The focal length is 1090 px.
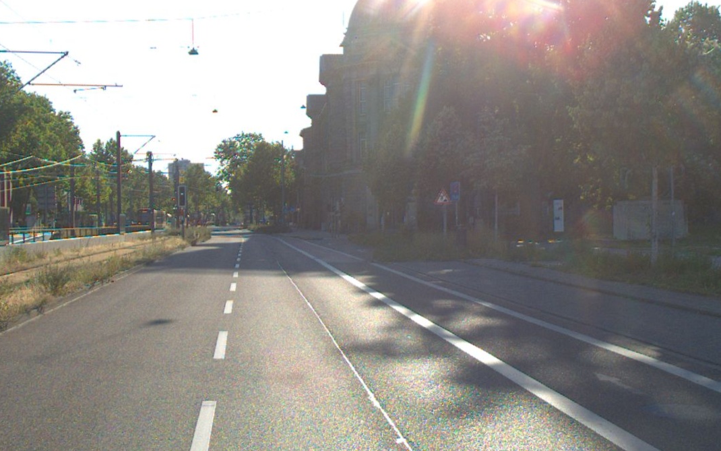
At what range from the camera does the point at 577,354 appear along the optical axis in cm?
1277

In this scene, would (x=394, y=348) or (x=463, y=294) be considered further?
(x=463, y=294)

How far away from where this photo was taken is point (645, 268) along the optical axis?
25.4m

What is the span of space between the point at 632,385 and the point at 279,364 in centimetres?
371

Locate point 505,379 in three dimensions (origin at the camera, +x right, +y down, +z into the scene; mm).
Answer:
(1432, 1448, 10750)

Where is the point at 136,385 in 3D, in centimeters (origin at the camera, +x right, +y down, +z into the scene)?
(-210, 142, 1019)

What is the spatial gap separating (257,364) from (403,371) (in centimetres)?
161

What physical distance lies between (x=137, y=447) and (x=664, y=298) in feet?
46.2

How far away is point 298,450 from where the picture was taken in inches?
288

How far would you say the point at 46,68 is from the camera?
3639cm

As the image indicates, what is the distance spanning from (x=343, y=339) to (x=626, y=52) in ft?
43.5

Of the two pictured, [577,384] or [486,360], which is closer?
[577,384]

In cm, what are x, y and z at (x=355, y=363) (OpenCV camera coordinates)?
(-6, 143, 1180)

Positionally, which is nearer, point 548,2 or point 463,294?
point 463,294

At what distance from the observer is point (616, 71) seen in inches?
1004

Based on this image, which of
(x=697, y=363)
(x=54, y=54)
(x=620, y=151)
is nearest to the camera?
(x=697, y=363)

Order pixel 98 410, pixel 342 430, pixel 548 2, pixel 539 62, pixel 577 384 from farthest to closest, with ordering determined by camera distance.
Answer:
pixel 539 62 → pixel 548 2 → pixel 577 384 → pixel 98 410 → pixel 342 430

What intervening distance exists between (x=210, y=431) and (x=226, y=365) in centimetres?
366

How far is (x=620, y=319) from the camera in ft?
55.5

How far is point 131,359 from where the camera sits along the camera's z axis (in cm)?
1204

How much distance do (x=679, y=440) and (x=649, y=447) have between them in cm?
36

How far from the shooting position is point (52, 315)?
682 inches

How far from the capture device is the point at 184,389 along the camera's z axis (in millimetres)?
9897
